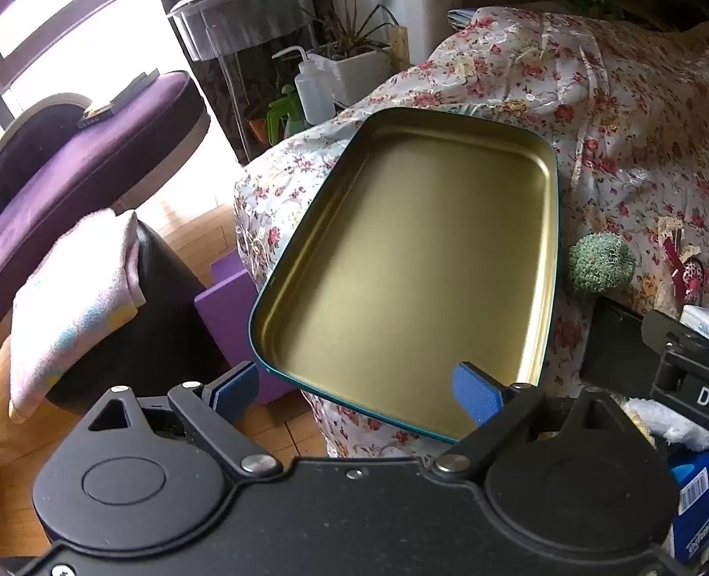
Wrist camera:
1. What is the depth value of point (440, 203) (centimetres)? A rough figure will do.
The depth is 29 centimetres.
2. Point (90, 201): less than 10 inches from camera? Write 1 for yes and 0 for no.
0
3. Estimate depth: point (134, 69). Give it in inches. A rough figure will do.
26 inches from the camera.
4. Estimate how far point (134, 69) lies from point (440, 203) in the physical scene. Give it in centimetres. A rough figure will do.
The distance is about 103 centimetres.
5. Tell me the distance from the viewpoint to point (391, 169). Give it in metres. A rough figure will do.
Estimated at 0.32 metres.
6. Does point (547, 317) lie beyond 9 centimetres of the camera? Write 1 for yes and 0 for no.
1
